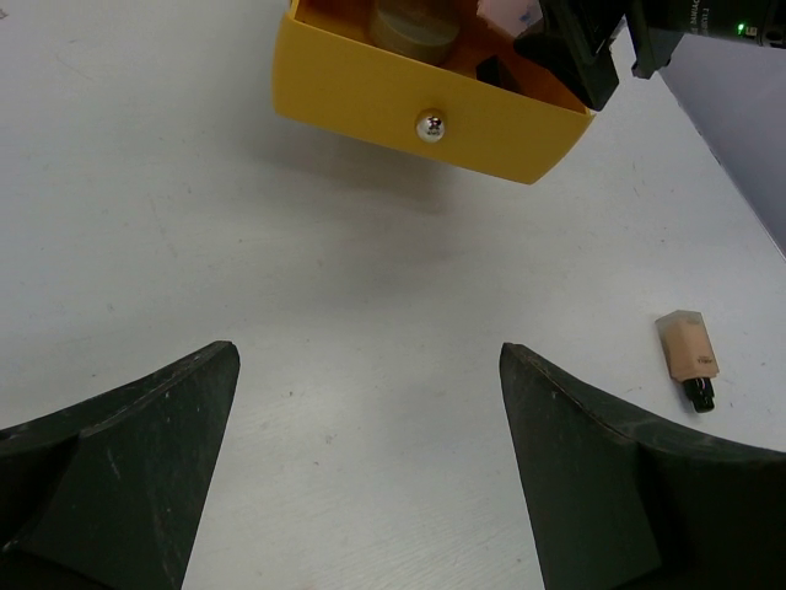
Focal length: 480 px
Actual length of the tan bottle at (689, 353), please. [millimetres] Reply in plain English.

101 millimeters, roughly.

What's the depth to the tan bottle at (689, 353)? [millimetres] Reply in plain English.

Close to 474 millimeters.

